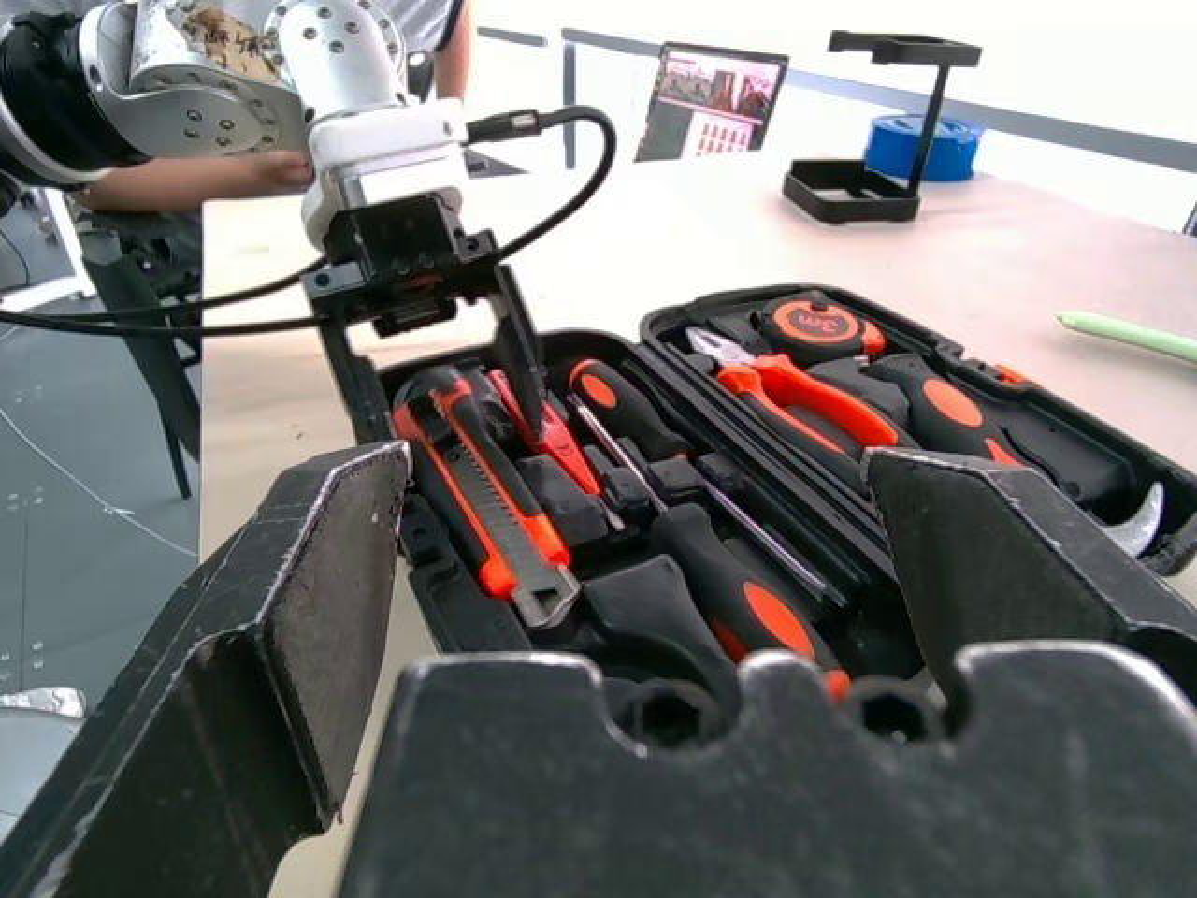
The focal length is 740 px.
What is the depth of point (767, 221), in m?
0.646
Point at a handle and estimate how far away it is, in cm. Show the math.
Pixel: (618, 403)
Opposite edges: (611, 429), (644, 396)
Span in the image = √((644 − 611)² + (429 − 396)²) = 47 px
Real span ≈ 2.1 cm
Distance = focal length × real span / span in the image = 740 × 2.1 / 47 = 33.1 cm
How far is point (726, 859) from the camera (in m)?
0.040
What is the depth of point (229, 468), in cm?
32.4
